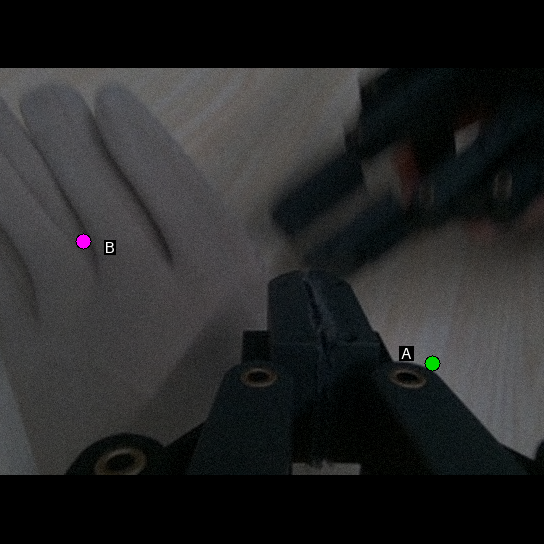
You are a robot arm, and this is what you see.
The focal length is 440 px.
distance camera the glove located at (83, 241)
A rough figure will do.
17 centimeters.
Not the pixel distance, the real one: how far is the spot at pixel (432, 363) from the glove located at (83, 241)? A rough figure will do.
15 centimeters.
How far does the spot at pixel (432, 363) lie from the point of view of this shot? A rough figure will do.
18 centimeters.
